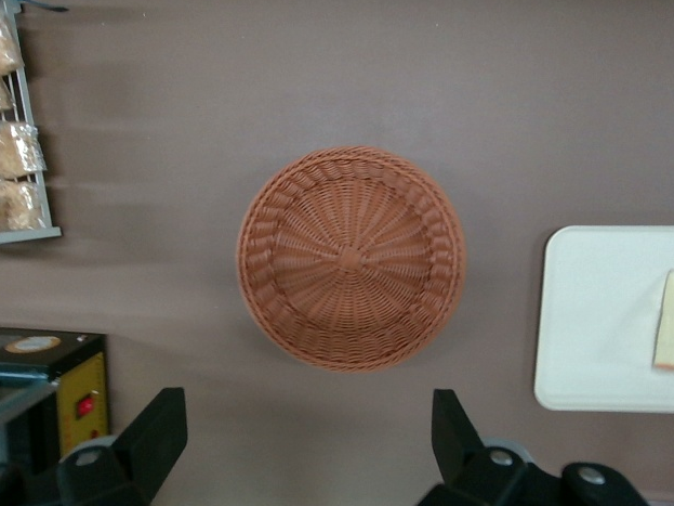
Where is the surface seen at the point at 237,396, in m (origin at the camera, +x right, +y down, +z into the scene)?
(-0.151, 0.217, 0.636)

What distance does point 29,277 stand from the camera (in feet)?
2.066

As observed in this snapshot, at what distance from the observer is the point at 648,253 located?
1.846 ft

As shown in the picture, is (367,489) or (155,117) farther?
(367,489)

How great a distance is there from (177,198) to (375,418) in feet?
1.421

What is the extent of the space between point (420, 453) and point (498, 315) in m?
0.242

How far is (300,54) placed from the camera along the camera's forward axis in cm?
55.8

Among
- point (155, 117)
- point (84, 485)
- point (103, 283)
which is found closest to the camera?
point (84, 485)

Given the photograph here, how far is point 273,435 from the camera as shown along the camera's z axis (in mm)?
641

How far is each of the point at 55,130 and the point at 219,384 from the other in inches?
16.94

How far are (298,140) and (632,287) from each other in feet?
1.655

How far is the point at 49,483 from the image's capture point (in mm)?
102

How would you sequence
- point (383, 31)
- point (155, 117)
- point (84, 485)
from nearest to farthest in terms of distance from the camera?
1. point (84, 485)
2. point (383, 31)
3. point (155, 117)

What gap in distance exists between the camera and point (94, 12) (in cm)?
56.8

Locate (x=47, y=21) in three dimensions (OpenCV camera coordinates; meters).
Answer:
(-0.389, -0.311, 0.574)

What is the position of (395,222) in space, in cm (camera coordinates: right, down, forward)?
(7.9, -4.1, 56.8)

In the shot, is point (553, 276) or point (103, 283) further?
point (103, 283)

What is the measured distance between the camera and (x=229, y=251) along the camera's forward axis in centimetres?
60.3

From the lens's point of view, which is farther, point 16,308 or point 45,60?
point 16,308

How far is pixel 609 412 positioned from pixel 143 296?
70.7 cm

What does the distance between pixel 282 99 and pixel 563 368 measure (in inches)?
21.55

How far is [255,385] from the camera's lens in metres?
0.631

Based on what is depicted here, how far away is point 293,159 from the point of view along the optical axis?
57.8 centimetres
